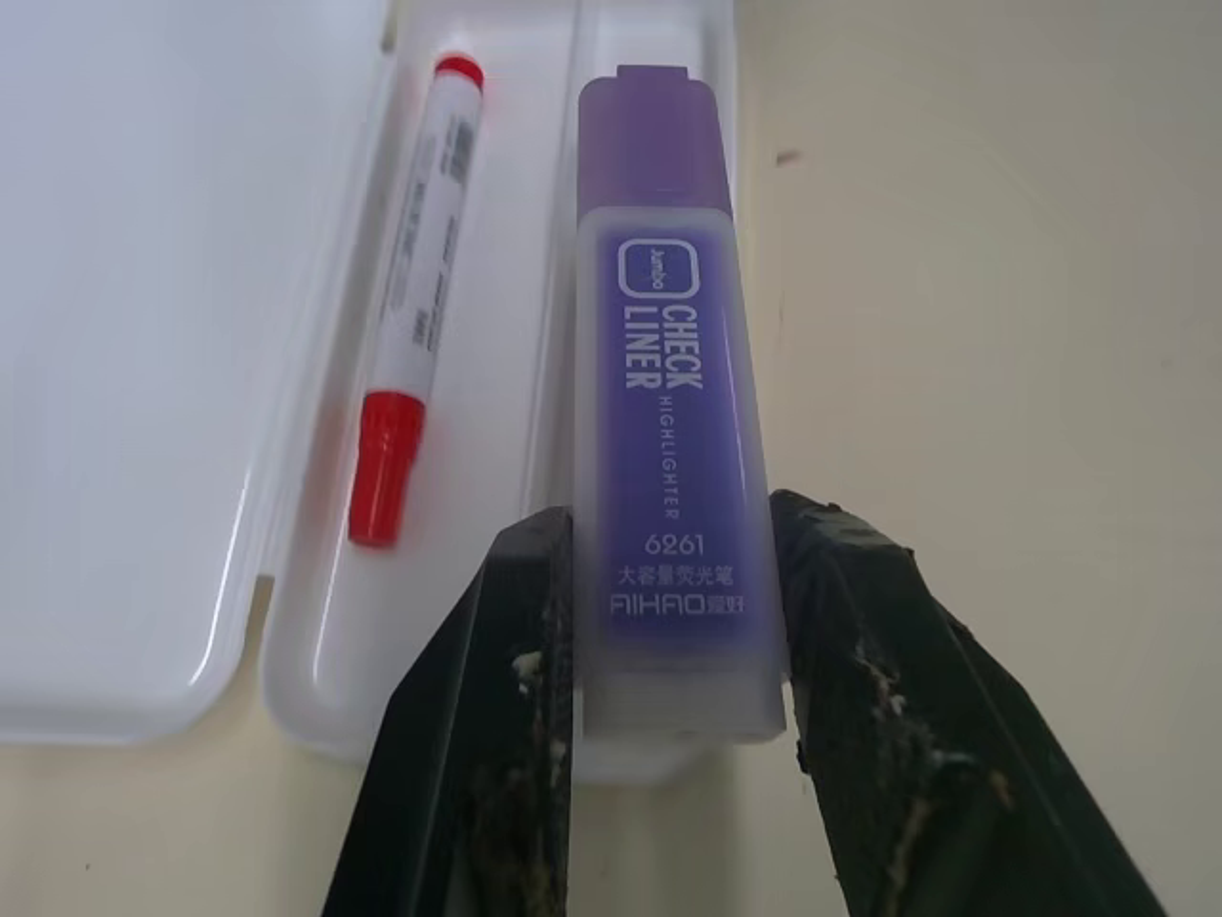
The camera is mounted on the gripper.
To have a horizontal scan of the image reach the red marker near column 411, row 306 before the lavender marker near column 669, row 438, should it begin at the left or right edge?
A) right B) left
B) left
Is the red marker near column 411, row 306's pixel column index in the image higher than the lavender marker near column 669, row 438's?
A) no B) yes
A) no
